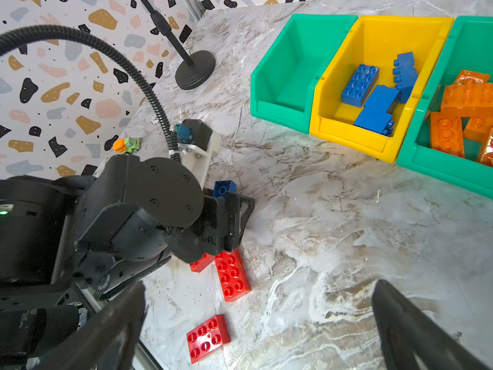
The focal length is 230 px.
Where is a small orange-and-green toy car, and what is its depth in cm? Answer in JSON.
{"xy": [127, 144], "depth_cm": 53.1}
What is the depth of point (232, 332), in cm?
29.9
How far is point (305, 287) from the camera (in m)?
0.289
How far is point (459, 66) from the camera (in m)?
0.313
